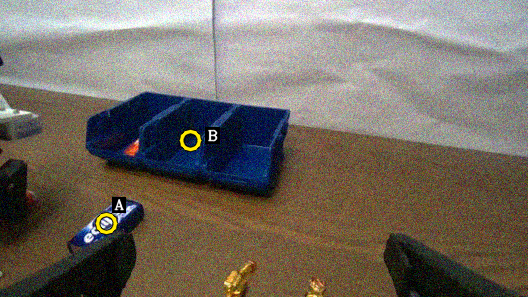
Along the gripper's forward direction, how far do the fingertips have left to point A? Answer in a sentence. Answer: The remaining forward travel before the fingers are even with point A is 0.149 meters.
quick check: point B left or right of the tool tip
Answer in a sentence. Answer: Horizontally, point B is offset from the gripper to the left.
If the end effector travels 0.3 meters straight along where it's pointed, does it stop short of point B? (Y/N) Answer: Y
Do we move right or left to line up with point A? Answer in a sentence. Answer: For alignment with point A, the direction of travel is left.
